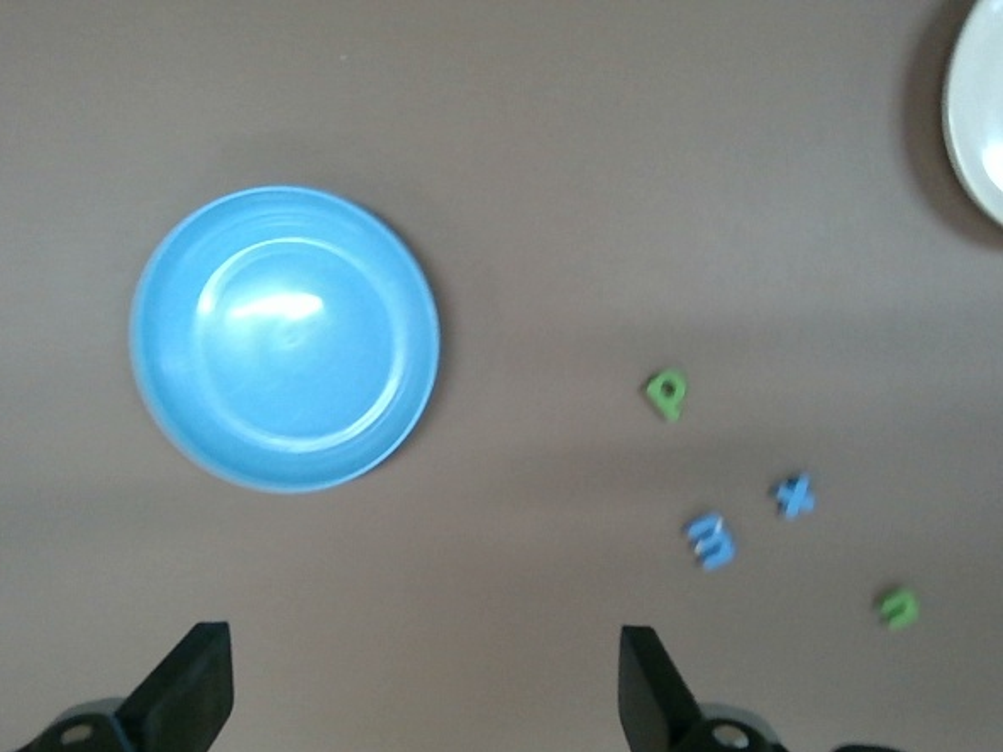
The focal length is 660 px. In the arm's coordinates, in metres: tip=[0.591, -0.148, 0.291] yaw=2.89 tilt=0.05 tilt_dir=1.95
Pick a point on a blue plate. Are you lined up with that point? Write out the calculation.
Blue plate: pixel (285, 320)
Where the gripper would land: (438, 446)
Error right in the image ~ -0.101 m
Error up in the image ~ 0.090 m
Image right, in the arm's axes = (cos(yaw), sin(yaw)) = (cos(2.89), sin(2.89)) = (-0.969, 0.249)
Image up, in the arm's axes = (-sin(yaw), cos(yaw)) = (-0.249, -0.969)
Move = error right * image right + error up * image up = -0.101 * (-0.969, 0.249) + 0.090 * (-0.249, -0.969) = (0.075, -0.112) m
Target = tip + move = (0.591, -0.148) + (0.075, -0.112) = (0.666, -0.260) m
Distance to move = sqrt(0.075**2 + (-0.112)**2) = 0.135 m
Lined up (within 0.02 m)? 0.135 >= 0.02, so no
